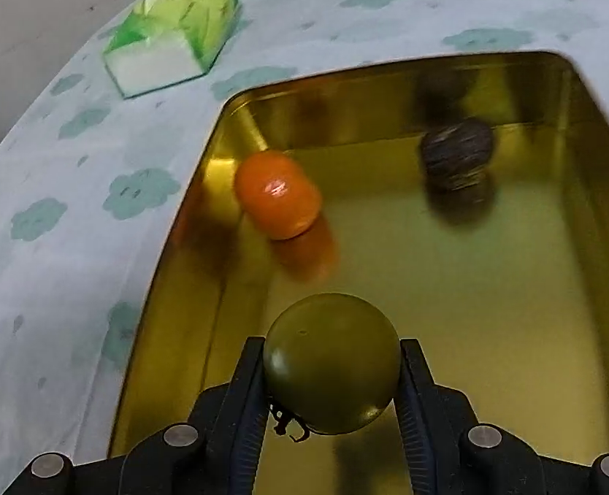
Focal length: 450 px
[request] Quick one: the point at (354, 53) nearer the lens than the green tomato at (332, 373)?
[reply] nope
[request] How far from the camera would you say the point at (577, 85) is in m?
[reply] 0.168 m
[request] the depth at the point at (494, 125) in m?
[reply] 0.221 m
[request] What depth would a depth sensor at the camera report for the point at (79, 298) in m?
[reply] 0.243 m
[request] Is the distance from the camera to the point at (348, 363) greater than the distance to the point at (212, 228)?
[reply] nope
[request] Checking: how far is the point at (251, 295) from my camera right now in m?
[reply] 0.206 m
